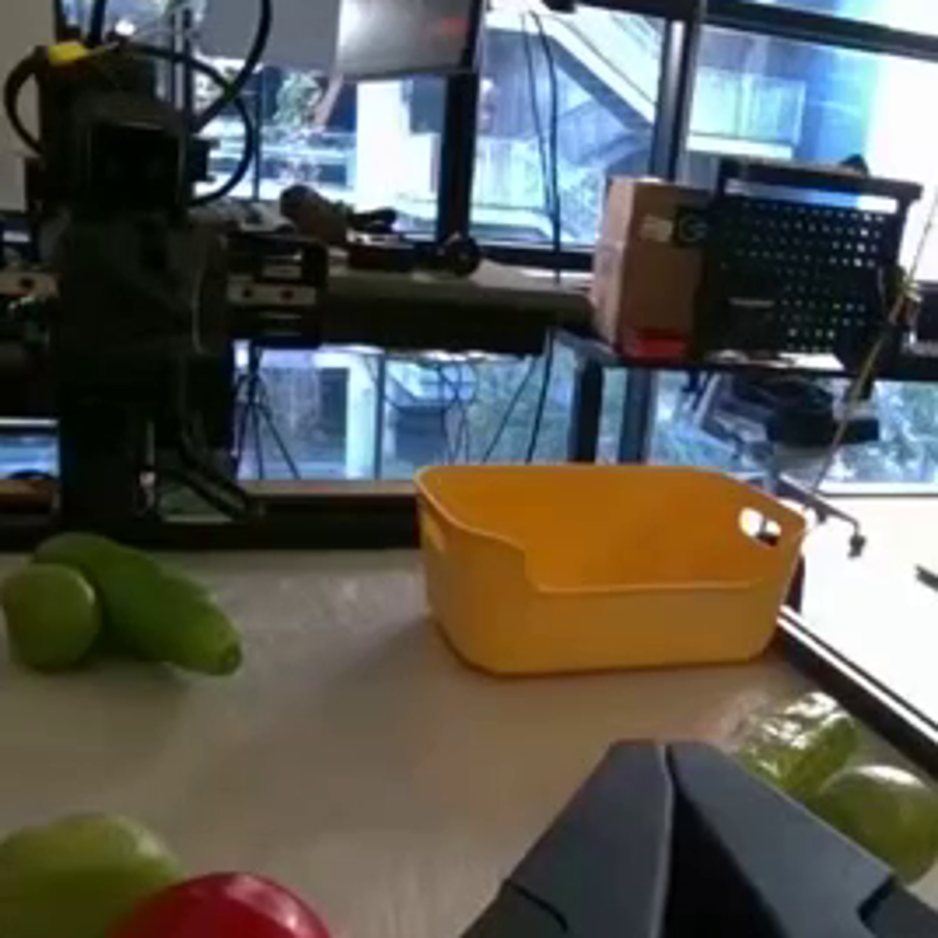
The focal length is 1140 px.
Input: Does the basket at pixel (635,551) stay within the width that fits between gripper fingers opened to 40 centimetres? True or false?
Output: True.
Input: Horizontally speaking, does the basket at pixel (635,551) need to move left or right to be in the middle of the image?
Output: left
